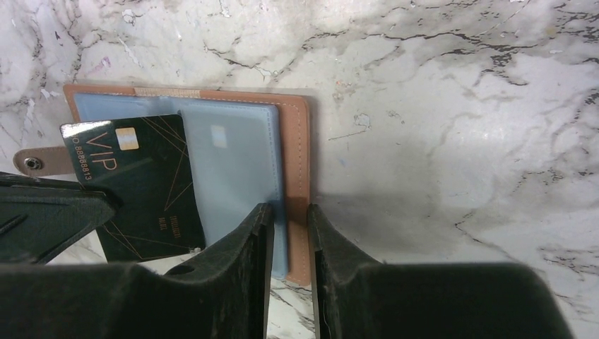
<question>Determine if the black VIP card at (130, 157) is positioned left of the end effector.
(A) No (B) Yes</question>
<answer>B</answer>
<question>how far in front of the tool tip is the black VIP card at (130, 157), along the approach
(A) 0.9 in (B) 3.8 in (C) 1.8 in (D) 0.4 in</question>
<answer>A</answer>
